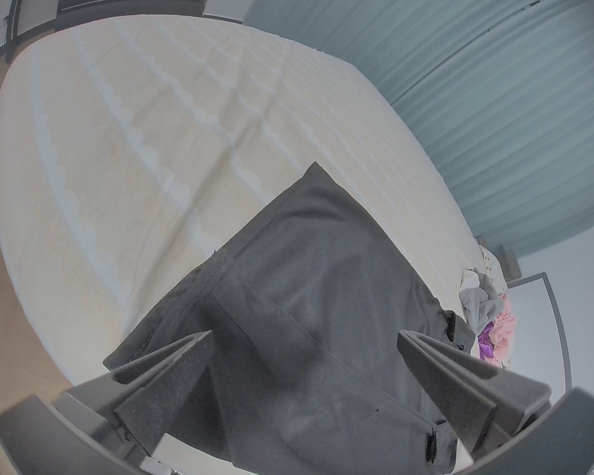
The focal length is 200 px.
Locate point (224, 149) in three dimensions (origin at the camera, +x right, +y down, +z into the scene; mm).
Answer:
(-75, -90, 186)

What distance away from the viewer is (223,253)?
0.496 feet

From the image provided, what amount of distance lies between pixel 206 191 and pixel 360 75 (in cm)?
122.3

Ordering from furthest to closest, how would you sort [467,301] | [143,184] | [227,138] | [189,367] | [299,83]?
[467,301] > [299,83] > [227,138] > [143,184] > [189,367]

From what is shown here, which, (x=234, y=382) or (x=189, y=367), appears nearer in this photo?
(x=189, y=367)

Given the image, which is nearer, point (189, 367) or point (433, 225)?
point (189, 367)

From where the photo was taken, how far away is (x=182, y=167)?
155mm

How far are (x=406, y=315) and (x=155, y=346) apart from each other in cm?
29.0

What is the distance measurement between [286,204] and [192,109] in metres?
0.153

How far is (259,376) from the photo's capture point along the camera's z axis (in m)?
0.120

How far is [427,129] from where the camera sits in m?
1.108

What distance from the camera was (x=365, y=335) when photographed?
0.189 meters

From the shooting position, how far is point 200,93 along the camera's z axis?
195 mm

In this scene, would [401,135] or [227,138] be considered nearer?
[227,138]

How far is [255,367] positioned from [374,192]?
32.3 cm

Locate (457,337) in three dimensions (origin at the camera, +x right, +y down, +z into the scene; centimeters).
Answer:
(34.3, 21.5, 31.1)

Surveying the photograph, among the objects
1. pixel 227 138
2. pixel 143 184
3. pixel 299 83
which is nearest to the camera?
pixel 143 184

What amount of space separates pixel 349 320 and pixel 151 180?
0.733 feet

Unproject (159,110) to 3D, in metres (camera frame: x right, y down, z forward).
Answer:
(-0.144, -0.132, 0.158)

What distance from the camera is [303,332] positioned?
0.153 metres

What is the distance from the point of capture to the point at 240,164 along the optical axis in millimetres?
194

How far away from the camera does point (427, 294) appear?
11.74 inches

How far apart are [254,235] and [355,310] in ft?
0.425
